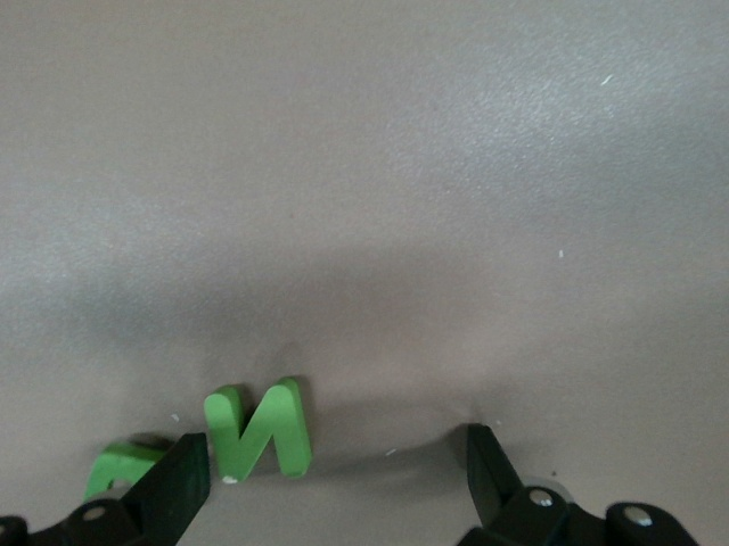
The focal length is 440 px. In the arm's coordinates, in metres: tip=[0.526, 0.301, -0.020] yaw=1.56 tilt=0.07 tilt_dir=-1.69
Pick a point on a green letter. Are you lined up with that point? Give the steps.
Green letter: pixel (277, 418)
Where the gripper would land: (338, 435)
Gap right in the picture ≈ -0.017 m
Gap up in the picture ≈ 0.016 m
Picture right, in the arm's axes = (cos(yaw), sin(yaw)) = (cos(1.56), sin(1.56)) = (0.011, 1.000)
Picture up, in the arm's axes = (-sin(yaw), cos(yaw)) = (-1.000, 0.011)
Move = gap right * picture right + gap up * picture up = -0.017 * (0.011, 1.000) + 0.016 * (-1.000, 0.011) = (-0.016, -0.017) m
Target = tip + move = (0.526, 0.301) + (-0.016, -0.017) = (0.510, 0.284) m
Length of the move = sqrt((-0.016)^2 + (-0.017)^2) = 0.023 m
Lined up (within 0.02 m)? 0.023 >= 0.02, so no
